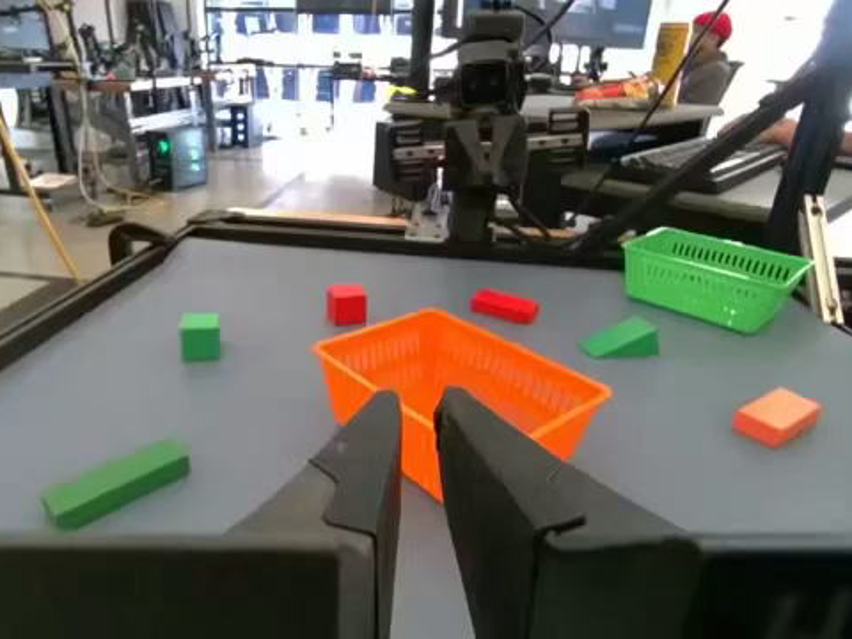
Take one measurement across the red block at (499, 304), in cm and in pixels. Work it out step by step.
Physical size: about 6.1 cm
Edge pixels: (473, 298), (535, 313)
Apparent size = sqrt((535 - 473)^2 + (313 - 298)^2) = 64 px
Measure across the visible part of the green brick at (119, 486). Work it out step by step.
Physical size: about 2.7 cm
Edge pixels: (108, 461), (127, 503)
Apparent size = sqrt((127 - 108)^2 + (503 - 461)^2) = 46 px
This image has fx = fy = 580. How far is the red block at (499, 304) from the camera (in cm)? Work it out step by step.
Depth = focal length * physical size / apparent size = 580 * 6.1 / 64 = 55.3 cm
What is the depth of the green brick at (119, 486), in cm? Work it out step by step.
Depth = focal length * physical size / apparent size = 580 * 2.7 / 46 = 34.0 cm
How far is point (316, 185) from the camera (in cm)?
460.8
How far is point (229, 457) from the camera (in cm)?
36.0
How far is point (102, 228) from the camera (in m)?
3.624
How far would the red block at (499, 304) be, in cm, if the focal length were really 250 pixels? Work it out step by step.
Depth = focal length * physical size / apparent size = 250 * 6.1 / 64 = 23.8 cm
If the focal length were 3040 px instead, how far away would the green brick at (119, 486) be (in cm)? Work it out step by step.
Depth = focal length * physical size / apparent size = 3040 * 2.7 / 46 = 178.4 cm
